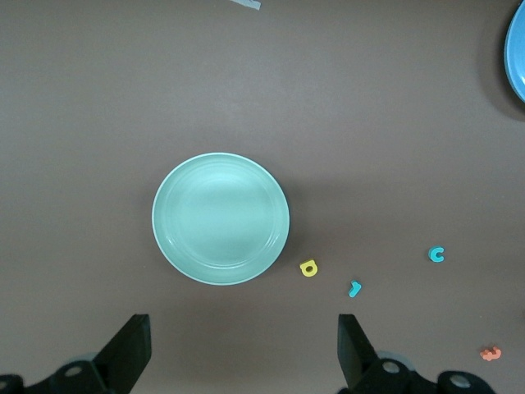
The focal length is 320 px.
10 cm wide hole, the green plate pass or not
(Y/N)
N

What's the distance from my viewpoint to the green plate?
roughly 47.9 cm

